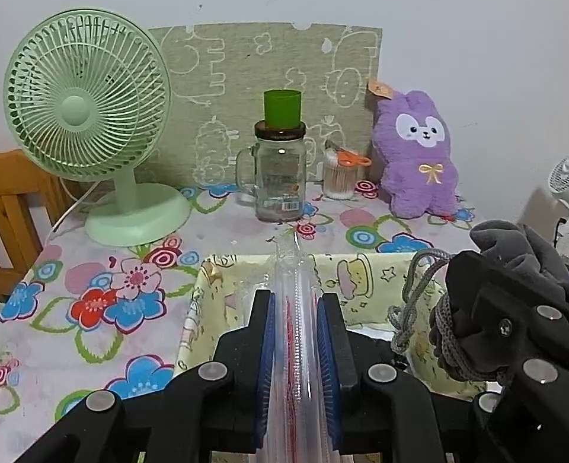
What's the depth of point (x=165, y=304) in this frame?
about 15.6 inches
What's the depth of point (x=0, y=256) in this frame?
about 26.5 inches
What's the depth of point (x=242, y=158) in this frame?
about 24.9 inches
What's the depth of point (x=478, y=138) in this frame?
about 26.2 inches
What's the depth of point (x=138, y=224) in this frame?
about 19.8 inches
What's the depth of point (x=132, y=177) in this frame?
about 20.2 inches
